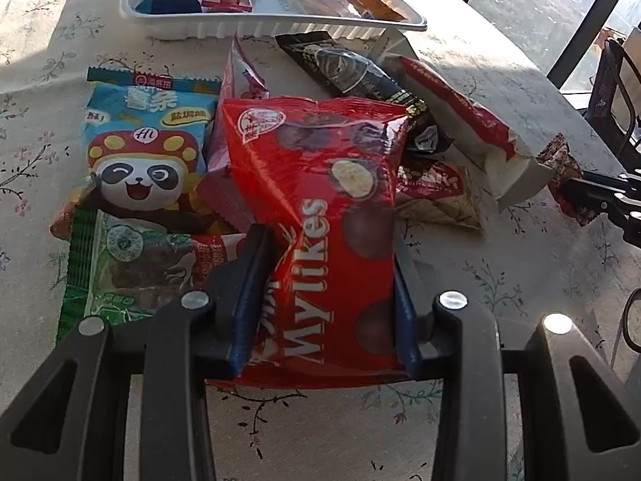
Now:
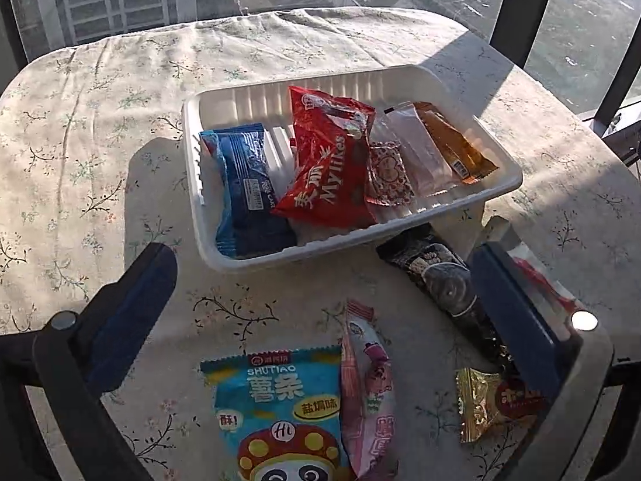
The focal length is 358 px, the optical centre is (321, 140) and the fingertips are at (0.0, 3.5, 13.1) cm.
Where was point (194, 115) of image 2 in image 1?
out of view
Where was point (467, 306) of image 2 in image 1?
[354, 82]
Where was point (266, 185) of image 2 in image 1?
out of view
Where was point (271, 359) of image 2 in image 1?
[154, 82]
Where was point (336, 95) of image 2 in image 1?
out of view
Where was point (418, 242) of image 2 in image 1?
[315, 41]
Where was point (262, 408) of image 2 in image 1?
[131, 113]
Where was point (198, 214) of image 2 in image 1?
out of view
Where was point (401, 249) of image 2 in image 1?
[299, 42]
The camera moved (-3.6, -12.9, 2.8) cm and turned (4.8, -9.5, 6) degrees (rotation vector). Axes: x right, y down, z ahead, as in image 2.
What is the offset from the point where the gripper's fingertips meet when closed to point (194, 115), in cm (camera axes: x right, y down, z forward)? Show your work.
Same point in image 1: out of view, so can't triangulate
Depth ≈ 31.6 cm
Right of the camera ≈ -11.8 cm
Down from the camera ≈ -2.3 cm
Offset = (right, down, depth) - fingertips = (-11.8, -2.3, 31.6) - (0.0, 3.5, 13.1) = (-11.8, -5.8, 18.5) cm
Would the fingertips close on that exact spot? no
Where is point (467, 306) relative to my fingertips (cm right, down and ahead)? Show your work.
Same point in image 1: (354, 82)
Lens distortion: too large to triangulate
Depth ≈ 19.7 cm
Right of the camera ≈ 9.3 cm
Down from the camera ≈ 10.6 cm
Offset = (right, down, depth) - fingertips = (9.3, 10.6, 19.7) - (0.0, 3.5, 13.1) = (9.3, 7.1, 6.6) cm
Would the fingertips close on that exact spot? no
